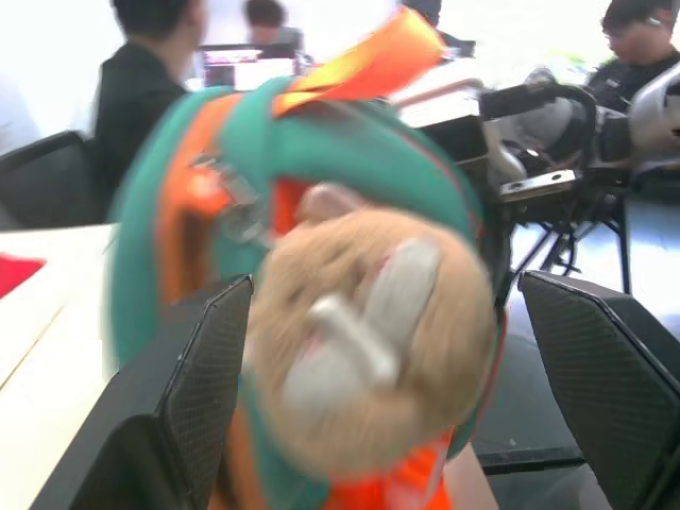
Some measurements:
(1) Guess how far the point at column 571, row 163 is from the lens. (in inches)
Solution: 11.5 inches
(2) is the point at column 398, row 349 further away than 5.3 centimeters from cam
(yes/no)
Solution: yes
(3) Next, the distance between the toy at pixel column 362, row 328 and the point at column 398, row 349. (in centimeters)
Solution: 0.9 centimeters
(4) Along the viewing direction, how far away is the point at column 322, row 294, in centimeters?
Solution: 9.8 centimeters
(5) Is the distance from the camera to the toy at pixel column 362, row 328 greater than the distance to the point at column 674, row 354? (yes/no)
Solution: yes
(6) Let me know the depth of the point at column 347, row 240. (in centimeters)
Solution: 10.1 centimeters
